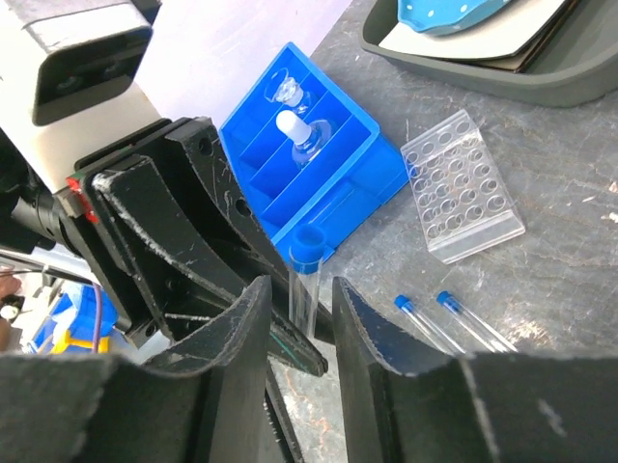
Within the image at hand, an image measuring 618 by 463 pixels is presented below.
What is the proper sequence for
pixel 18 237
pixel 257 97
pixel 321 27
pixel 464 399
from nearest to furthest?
pixel 464 399 → pixel 18 237 → pixel 257 97 → pixel 321 27

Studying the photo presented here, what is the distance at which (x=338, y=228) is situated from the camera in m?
0.442

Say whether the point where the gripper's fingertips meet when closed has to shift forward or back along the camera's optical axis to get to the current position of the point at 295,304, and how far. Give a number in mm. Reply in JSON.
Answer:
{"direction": "forward", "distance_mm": 19}

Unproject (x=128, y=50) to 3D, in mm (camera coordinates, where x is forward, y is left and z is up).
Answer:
(138, 66, 67)

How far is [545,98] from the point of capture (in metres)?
0.325

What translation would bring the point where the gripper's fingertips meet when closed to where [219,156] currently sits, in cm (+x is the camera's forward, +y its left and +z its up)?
(2.4, 3.8, 5.5)

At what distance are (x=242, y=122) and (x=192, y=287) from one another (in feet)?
1.749

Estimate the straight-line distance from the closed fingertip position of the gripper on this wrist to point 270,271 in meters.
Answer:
0.031

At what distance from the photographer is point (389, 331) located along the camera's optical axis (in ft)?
0.295

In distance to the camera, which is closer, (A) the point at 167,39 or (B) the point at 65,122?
(B) the point at 65,122

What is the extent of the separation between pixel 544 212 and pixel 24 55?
1.149ft

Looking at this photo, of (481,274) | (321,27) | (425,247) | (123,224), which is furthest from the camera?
(321,27)

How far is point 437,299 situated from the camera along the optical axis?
1.113ft

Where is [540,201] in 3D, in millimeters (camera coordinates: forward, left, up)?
(320, -199, 27)

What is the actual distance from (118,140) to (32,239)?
135 mm

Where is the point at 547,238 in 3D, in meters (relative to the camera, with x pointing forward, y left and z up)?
(0.304, -0.196, -0.005)

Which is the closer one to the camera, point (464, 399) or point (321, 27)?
point (464, 399)

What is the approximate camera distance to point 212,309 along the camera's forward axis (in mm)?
178

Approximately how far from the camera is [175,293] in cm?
18.1

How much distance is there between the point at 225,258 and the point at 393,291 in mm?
249

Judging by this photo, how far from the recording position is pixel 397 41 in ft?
1.598

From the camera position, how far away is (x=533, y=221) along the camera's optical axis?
1.040 feet

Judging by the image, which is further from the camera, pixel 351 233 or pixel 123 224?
pixel 351 233

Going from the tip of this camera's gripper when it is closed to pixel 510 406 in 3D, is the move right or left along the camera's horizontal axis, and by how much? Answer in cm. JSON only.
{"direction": "right", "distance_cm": 1.9}

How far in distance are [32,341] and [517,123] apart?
50.18 inches

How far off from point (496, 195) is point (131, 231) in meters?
0.284

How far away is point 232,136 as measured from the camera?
26.26 inches
